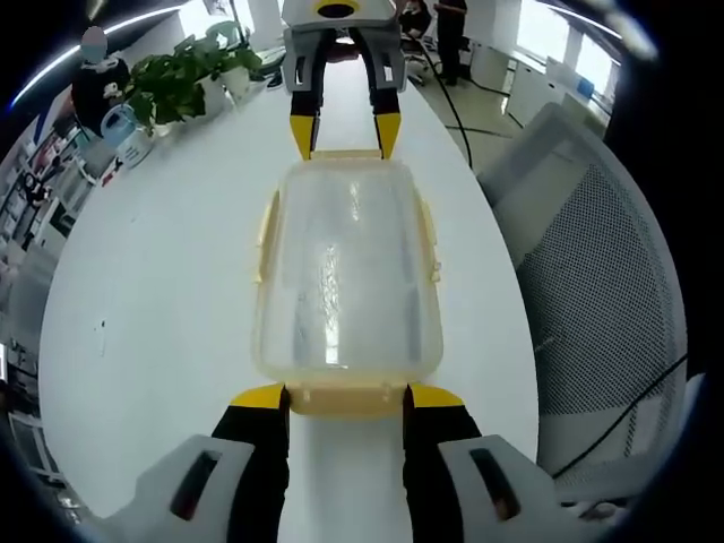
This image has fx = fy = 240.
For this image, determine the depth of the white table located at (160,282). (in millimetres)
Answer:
241 millimetres.
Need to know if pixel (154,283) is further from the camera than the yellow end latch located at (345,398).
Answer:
Yes.
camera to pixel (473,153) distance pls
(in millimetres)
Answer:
1446 millimetres.
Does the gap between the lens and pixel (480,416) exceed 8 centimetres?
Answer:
Yes.
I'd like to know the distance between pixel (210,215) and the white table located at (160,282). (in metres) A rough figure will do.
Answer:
0.12 metres.
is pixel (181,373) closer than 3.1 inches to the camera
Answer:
No.
